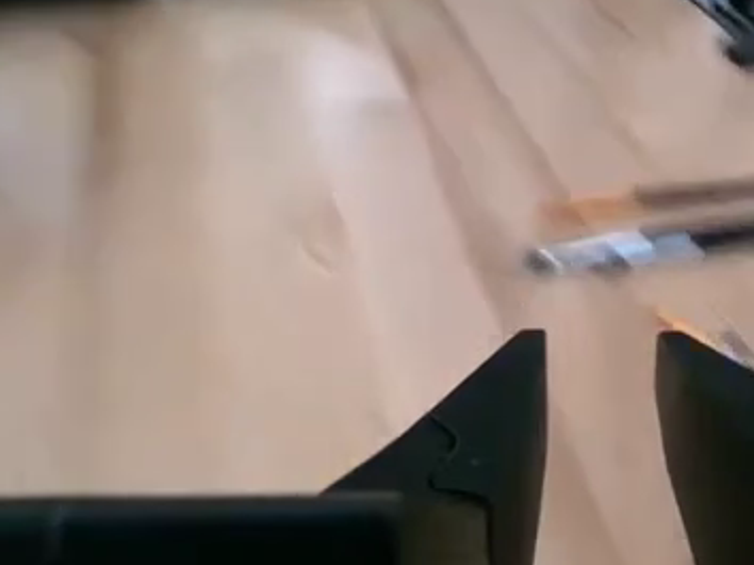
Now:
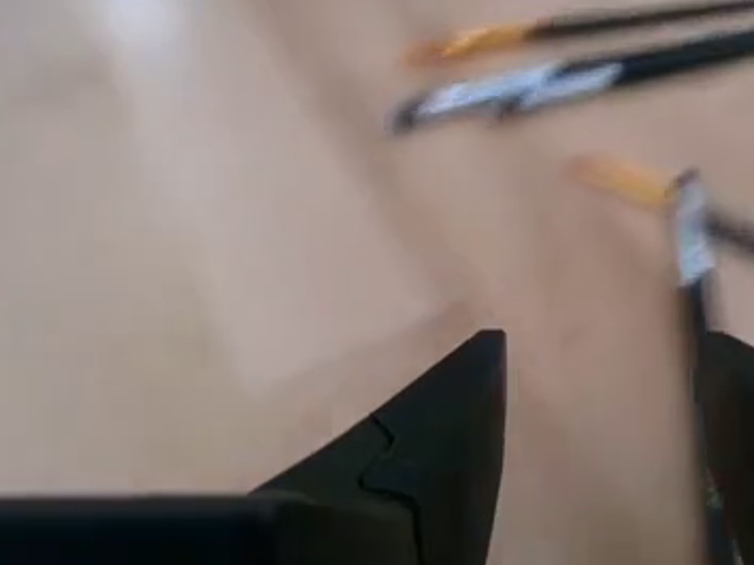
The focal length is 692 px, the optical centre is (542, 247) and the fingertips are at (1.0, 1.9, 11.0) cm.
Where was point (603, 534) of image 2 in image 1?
out of view
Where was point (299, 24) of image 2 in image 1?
[465, 178]
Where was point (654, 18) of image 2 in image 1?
[746, 190]
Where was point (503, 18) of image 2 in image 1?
[620, 181]
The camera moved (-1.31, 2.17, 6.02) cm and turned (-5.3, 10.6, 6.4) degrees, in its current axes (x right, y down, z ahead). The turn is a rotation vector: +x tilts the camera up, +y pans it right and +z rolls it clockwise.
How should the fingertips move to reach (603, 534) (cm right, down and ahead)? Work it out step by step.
In image 1: out of view, so can't triangulate
Depth ≈ 12.0 cm
Right of the camera = (x − centre x) × depth ÷ focal length = (603 − 542) × 12.0 ÷ 692 = 1.1 cm
Down from the camera = (y − centre y) × depth ÷ focal length = (534 − 247) × 12.0 ÷ 692 = 5.0 cm
From the fingertips = (right, down, depth) − fingertips = (1.1, 5.0, 12.0) − (1.0, 1.9, 11.0) = (0.1, 3.1, 1.0) cm
Between the fingers? no
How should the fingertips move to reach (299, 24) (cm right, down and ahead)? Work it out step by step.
In image 1: (465, 178)
Lens distortion: small
Without the rotation = (465, 178) rotated by (5.3, -10.6, -6.4) degrees = (318, 125)
Shift in y = 125 − 24 = 101 px
Pixels from centre = 125 − 247 = -122 px
Depth = (focal length × move down − pixels from centre × move ahead) ÷ shift = (692 × 2.17 − (-122) × 6.02) ÷ 101 = (1501.64 − (-734.44)) ÷ 101 = 2236.08 ÷ 101 = 22.1 cm
Right of the camera = (x − centre x) × depth ÷ focal length = (299 − 542) × 22.1 ÷ 692 = -7.8 cm
Down from the camera = (y − centre y) × depth ÷ focal length = (24 − 247) × 22.1 ÷ 692 = -7.1 cm
From the fingertips = (right, down, depth) − fingertips = (-7.8, -7.1, 22.1) − (1.0, 1.9, 11.0) = (-8.8, -9.0, 11.1) cm
Between the fingers? no
